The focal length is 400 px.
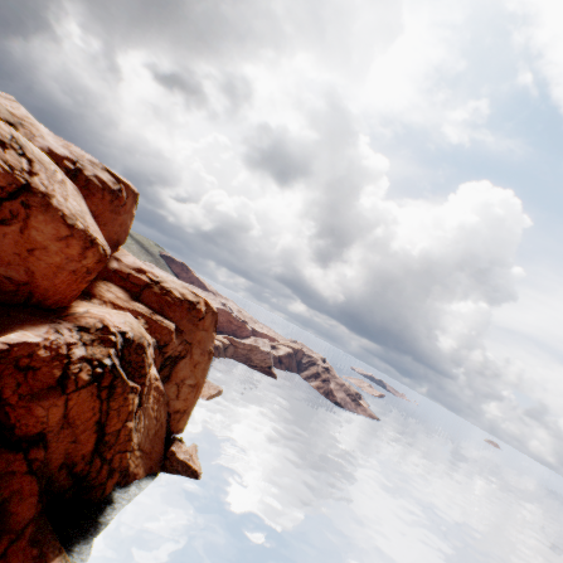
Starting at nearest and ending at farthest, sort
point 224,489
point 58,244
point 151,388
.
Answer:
point 58,244 → point 151,388 → point 224,489

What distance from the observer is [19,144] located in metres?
36.5

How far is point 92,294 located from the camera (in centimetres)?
4923

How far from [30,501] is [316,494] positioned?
145ft

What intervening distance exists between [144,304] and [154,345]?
6622 mm

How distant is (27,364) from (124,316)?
465 inches

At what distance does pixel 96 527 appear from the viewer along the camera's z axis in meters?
35.3

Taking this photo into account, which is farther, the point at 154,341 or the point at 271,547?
the point at 154,341

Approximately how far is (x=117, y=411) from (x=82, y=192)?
2213cm

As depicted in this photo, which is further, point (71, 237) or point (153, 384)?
point (153, 384)

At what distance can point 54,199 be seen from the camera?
37106mm

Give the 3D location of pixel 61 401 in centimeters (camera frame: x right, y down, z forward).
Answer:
(-1652, 934, 3221)

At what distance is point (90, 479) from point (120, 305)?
67.6 ft

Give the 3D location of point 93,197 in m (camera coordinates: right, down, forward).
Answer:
(-18.72, -8.22, 44.59)

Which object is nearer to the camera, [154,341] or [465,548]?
[154,341]

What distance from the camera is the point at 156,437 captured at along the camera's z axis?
161ft

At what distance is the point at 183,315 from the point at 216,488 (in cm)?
2300

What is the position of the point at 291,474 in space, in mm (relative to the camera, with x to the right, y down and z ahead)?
(1881, 32543, 65149)

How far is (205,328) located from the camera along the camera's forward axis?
204 feet

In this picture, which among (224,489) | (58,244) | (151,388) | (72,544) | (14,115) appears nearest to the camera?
(72,544)

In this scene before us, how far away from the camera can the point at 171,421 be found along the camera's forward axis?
192 ft

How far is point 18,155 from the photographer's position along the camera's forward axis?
35919mm

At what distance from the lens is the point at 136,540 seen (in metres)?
35.9
